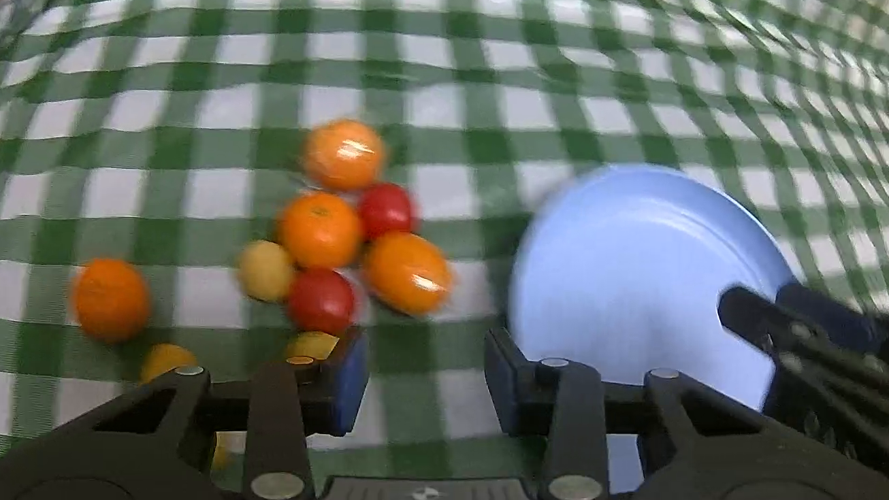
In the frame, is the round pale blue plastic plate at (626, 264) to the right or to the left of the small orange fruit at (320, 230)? right
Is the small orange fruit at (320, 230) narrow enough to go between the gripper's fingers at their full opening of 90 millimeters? yes
